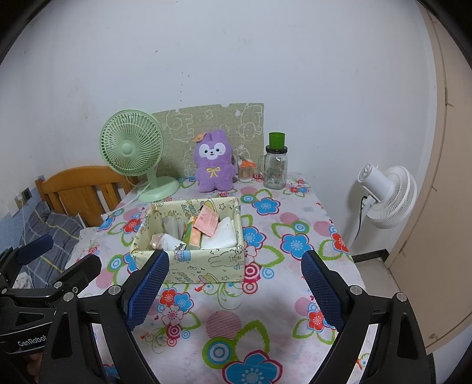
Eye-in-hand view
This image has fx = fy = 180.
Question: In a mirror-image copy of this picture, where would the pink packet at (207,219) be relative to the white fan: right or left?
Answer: right

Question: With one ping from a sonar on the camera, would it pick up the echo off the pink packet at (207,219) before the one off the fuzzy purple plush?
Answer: yes

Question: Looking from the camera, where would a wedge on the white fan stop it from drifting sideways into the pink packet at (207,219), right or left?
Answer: left

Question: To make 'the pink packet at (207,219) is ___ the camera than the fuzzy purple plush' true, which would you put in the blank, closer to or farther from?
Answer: closer to

